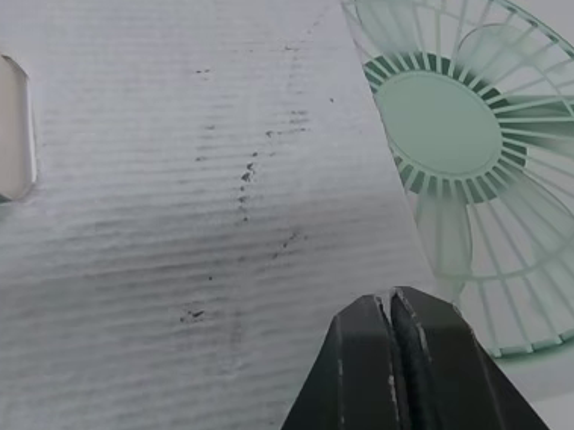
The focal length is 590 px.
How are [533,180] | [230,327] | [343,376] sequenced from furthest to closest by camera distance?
1. [533,180]
2. [230,327]
3. [343,376]

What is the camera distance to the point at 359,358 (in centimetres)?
7.4

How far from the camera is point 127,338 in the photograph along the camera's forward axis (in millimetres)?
94

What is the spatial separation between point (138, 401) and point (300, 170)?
0.170ft

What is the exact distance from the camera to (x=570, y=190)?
12.6 centimetres

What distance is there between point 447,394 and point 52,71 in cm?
9.3

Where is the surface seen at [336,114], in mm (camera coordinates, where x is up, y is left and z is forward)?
(21, -11, 124)

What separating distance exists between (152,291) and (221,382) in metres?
0.02

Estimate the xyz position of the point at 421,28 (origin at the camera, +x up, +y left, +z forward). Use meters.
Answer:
(0.046, -0.033, 0.146)

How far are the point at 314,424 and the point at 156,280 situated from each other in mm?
43

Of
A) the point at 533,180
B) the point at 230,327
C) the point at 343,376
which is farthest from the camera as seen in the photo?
the point at 533,180

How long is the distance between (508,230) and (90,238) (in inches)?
3.10

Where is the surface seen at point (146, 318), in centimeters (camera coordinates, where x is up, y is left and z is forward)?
(-1.7, 2.2, 9.6)

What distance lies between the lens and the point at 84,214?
103mm

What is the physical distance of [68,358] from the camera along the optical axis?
3.56 inches

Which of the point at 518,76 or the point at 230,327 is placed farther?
the point at 518,76

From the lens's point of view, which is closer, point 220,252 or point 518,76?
point 220,252

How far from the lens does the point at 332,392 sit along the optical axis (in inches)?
2.70

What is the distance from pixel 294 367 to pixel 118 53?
7.0 cm

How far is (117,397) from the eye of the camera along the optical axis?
88 millimetres

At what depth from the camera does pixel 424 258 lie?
11.0cm

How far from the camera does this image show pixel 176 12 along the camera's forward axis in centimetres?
12.8

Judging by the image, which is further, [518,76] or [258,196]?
[518,76]
